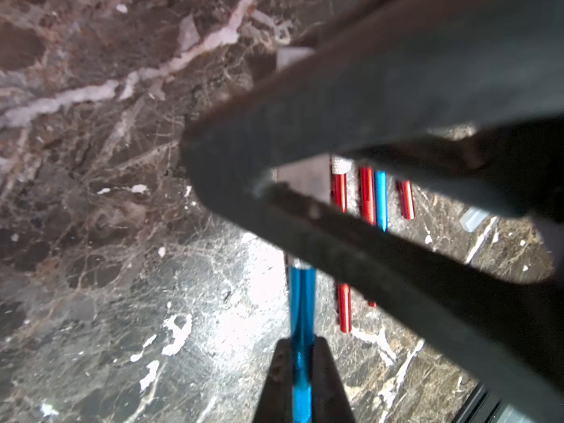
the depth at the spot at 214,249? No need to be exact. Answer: 14 cm
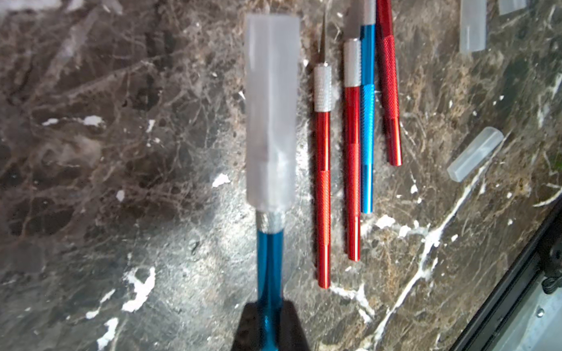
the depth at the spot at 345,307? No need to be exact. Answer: 18 cm
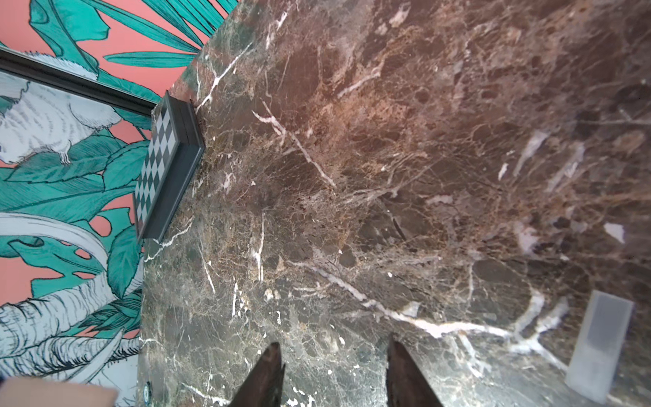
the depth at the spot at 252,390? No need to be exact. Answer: 7 cm
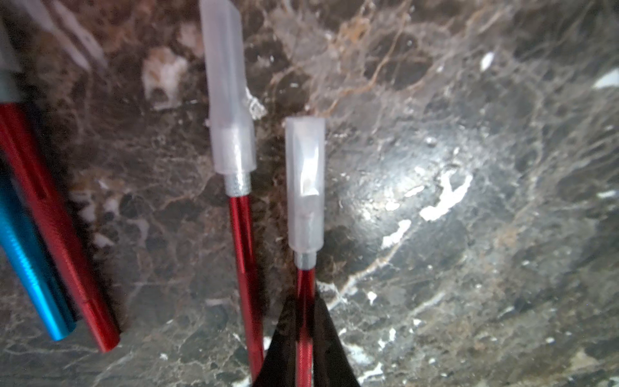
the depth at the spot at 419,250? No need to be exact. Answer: 9 cm
